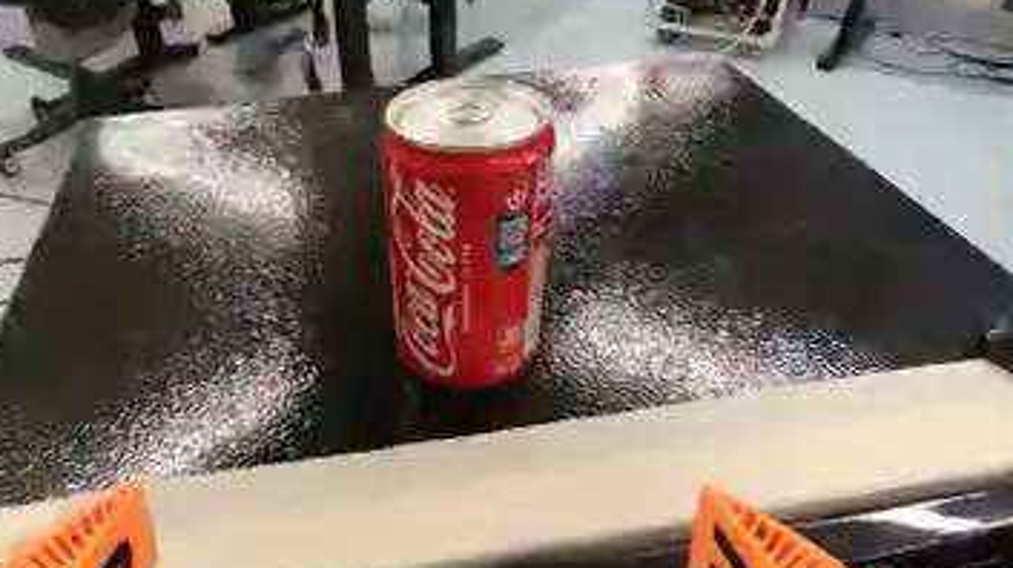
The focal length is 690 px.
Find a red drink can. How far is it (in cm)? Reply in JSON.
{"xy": [466, 236], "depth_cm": 22.3}
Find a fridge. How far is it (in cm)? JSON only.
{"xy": [147, 291], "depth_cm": 33.4}
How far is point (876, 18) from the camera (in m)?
2.826
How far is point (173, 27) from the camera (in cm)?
306.0
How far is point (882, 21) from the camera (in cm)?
281.8
